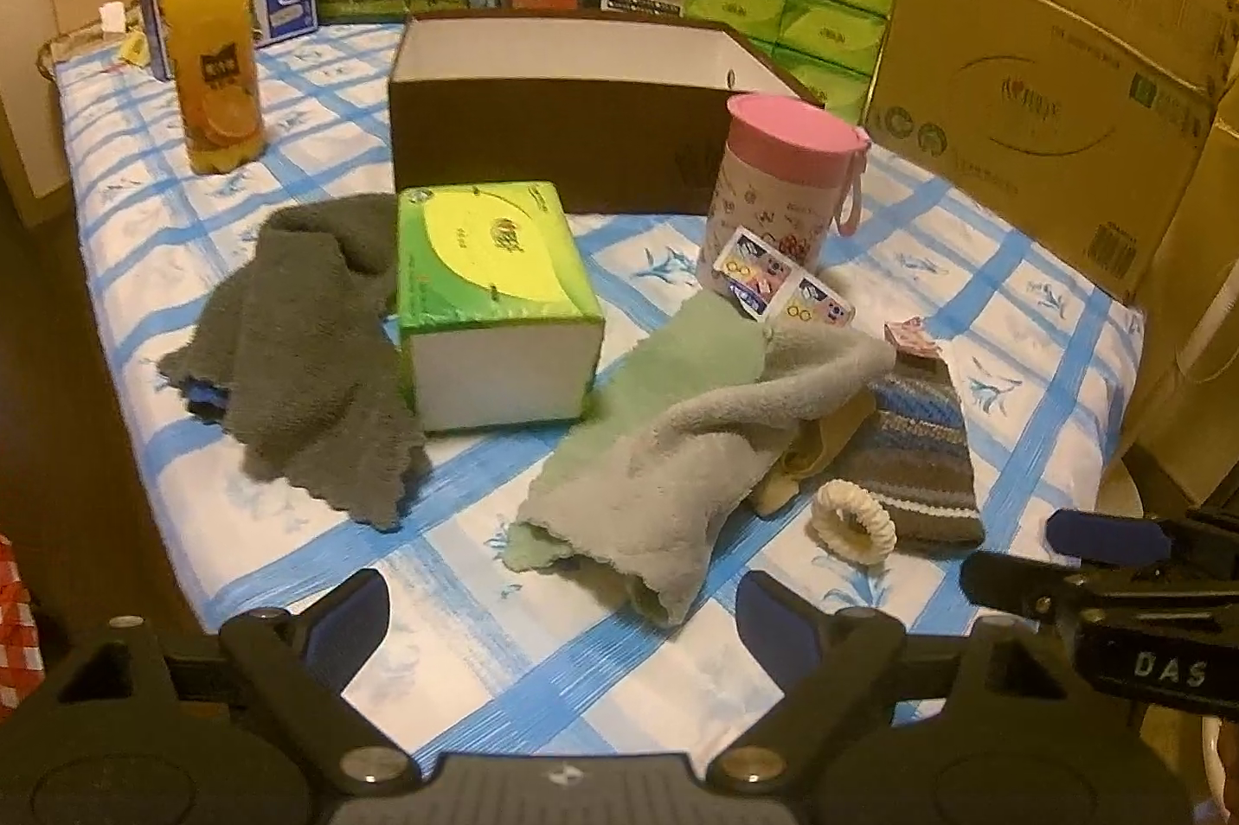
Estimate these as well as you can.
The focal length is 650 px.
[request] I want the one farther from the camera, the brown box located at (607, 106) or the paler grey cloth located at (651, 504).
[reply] The brown box.
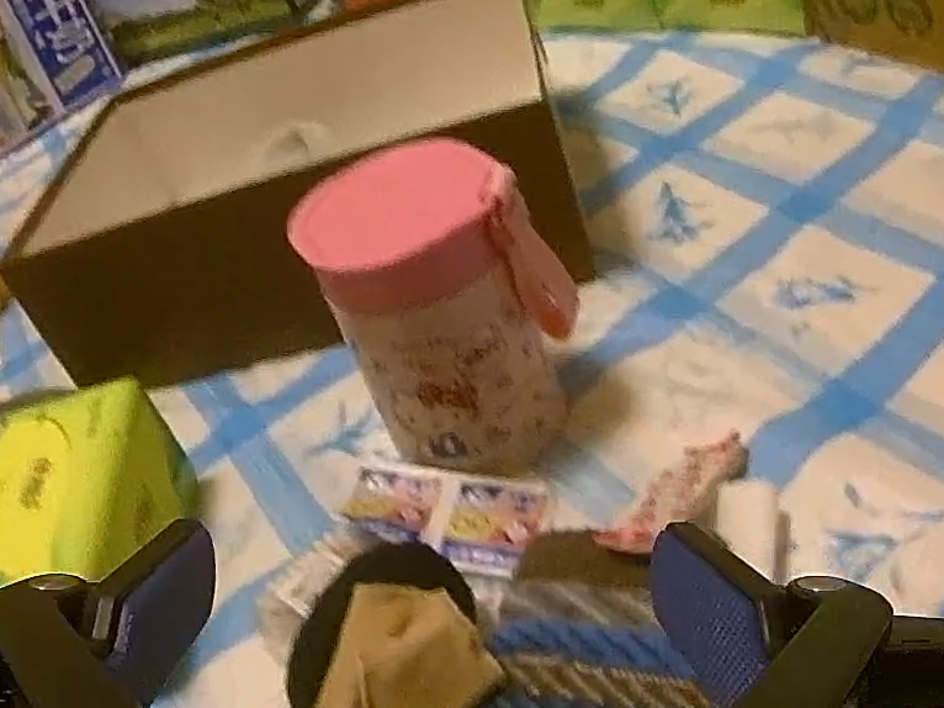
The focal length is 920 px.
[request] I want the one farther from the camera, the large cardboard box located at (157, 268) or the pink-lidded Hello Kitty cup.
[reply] The large cardboard box.
